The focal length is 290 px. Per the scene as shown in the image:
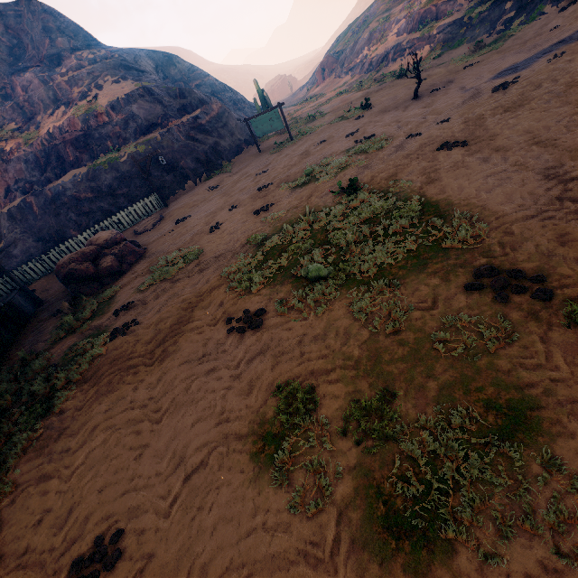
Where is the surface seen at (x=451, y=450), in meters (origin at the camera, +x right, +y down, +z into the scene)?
(1.50, 1.49, 2.67)

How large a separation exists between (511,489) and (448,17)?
3231cm

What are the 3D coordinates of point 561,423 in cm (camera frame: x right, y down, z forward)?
(238, 117, 253)

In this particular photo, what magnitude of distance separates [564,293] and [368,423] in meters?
2.80

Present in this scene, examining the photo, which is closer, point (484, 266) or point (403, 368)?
point (403, 368)

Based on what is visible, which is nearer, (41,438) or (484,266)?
(484,266)

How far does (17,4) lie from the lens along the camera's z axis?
32.0m

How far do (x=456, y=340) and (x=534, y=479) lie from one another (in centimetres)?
149

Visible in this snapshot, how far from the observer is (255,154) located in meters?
20.1

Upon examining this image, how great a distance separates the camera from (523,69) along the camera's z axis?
1009 cm

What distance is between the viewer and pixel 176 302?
7.27m

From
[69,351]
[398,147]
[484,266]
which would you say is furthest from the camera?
[398,147]

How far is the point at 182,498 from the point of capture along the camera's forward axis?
3.39 meters

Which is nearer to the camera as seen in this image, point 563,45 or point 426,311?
point 426,311

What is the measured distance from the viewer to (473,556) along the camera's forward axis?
215 cm

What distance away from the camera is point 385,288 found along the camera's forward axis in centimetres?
471

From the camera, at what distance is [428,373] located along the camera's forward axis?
3.35 meters

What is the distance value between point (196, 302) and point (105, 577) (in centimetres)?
467

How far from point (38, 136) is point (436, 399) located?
101 ft

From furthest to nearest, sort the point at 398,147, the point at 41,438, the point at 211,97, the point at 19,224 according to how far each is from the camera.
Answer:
the point at 211,97 → the point at 19,224 → the point at 398,147 → the point at 41,438

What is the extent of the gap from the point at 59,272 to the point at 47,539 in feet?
31.3

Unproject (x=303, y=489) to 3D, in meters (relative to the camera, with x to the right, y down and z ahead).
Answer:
(0.15, 2.02, 2.92)

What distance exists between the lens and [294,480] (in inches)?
120
